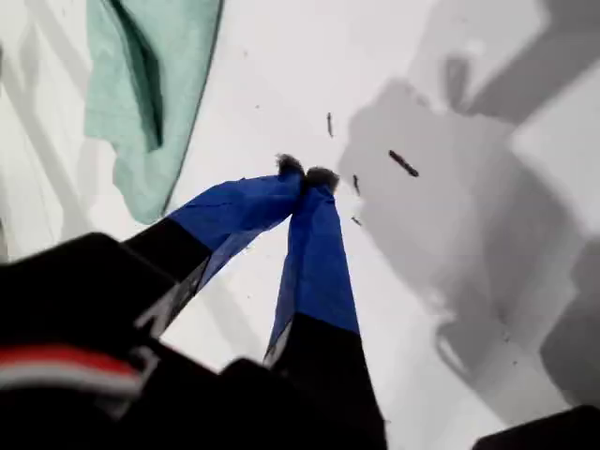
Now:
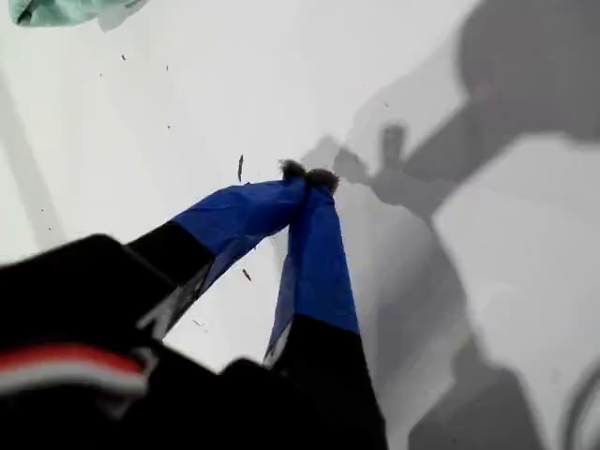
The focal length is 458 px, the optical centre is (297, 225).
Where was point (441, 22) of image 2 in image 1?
out of view
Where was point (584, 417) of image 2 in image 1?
out of view
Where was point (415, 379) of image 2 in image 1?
[564, 276]
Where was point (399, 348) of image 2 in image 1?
[539, 246]
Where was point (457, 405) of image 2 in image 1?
out of view
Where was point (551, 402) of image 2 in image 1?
out of view
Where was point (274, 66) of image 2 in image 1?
out of view
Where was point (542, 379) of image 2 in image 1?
out of view
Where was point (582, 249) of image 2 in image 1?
out of view
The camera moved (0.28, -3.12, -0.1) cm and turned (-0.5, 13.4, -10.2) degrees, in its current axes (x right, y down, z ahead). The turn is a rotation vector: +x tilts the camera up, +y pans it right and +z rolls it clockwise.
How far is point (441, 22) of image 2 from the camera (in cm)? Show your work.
In image 1: out of view, so can't triangulate
Depth: about 15.4 cm
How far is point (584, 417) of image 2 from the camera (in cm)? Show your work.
In image 1: out of view, so can't triangulate
Depth: about 15.0 cm
